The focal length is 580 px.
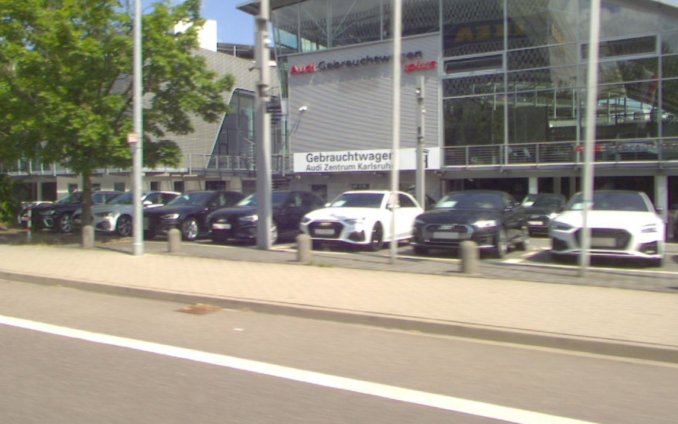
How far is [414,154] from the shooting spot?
92.7 feet

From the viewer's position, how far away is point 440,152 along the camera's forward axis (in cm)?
2874

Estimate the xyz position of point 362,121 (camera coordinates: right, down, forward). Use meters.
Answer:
(1.20, -4.58, 30.61)

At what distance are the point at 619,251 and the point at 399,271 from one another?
13.2ft

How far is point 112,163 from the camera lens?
1339cm

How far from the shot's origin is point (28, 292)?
28.2ft

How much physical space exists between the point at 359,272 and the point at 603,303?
139 inches

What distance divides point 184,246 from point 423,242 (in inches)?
230

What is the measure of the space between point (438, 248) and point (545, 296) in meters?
4.44

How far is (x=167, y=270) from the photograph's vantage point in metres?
9.81

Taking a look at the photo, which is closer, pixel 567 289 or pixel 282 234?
pixel 567 289

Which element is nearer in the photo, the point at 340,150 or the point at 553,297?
the point at 553,297

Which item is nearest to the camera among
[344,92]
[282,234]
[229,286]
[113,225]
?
[229,286]

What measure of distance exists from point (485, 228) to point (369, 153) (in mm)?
17963

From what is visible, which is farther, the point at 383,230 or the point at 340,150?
the point at 340,150

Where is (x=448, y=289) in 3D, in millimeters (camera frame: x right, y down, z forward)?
(1449, 996, 8029)

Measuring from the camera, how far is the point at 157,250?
40.2ft

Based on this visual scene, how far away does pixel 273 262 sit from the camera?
10.6 metres

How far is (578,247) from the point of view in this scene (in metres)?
10.8

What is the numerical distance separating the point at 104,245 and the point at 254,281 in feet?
20.6

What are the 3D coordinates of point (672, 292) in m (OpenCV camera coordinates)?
(4.18, 0.96, 7.79)

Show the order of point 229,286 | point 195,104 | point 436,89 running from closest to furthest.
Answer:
point 229,286
point 195,104
point 436,89

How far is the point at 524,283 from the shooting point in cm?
835
